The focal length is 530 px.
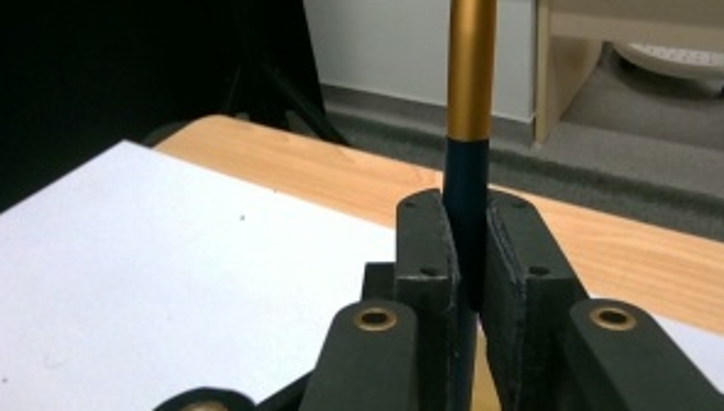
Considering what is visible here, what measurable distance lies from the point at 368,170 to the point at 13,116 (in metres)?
0.846

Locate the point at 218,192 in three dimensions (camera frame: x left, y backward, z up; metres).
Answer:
(0.114, -0.444, 0.011)

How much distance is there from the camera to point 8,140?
1020mm

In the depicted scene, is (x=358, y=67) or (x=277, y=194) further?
(x=358, y=67)

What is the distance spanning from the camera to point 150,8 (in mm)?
1176

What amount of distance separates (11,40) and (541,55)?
3.676ft

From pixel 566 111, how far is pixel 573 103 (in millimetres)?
48

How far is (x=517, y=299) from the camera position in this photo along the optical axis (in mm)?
75

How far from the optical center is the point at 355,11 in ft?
5.066

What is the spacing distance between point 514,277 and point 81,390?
0.308 meters

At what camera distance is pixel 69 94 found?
1089 millimetres

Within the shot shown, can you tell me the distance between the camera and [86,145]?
114.6 centimetres

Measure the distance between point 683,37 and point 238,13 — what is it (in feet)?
3.444

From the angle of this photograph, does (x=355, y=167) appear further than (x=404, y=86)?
No

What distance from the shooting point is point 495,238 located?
0.286 feet

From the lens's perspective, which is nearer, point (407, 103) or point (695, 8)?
point (695, 8)

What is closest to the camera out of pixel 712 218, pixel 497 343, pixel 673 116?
pixel 497 343

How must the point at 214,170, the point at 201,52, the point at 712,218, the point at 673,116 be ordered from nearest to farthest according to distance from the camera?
the point at 214,170, the point at 712,218, the point at 201,52, the point at 673,116

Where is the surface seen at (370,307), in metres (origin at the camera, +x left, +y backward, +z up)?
(-0.001, -0.073, -0.014)

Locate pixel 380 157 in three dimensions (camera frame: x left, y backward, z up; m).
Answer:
(-0.018, -0.478, 0.043)

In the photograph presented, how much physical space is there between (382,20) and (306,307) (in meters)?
1.329

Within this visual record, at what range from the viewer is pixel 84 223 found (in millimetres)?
442

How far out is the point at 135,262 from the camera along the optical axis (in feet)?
1.286
